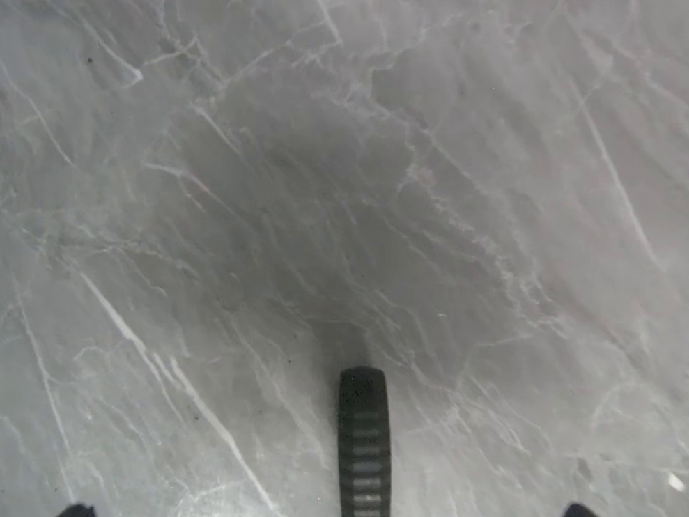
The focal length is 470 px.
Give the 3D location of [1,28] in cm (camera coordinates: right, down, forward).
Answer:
(-11.9, -7.5, 15.9)

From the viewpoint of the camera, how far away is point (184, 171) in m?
0.158

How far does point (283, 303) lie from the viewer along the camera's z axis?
0.513 ft

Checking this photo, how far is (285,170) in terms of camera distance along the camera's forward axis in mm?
159

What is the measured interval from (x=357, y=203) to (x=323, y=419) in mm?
69

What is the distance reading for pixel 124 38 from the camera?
16.0 cm

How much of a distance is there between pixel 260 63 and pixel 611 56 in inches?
4.70

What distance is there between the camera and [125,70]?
0.523 ft

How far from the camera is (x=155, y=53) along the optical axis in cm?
16.0

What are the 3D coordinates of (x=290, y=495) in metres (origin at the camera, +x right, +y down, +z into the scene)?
(-0.018, 0.074, 0.154)

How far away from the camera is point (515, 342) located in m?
0.157

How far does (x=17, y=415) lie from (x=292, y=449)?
93 mm

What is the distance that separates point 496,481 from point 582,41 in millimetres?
141

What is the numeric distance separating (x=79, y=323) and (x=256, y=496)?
0.081m

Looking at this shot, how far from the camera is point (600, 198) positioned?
160mm

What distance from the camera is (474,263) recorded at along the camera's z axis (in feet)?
0.518

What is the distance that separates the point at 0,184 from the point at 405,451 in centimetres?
16.2

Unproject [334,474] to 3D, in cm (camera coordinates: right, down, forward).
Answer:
(-0.4, 6.7, 15.4)
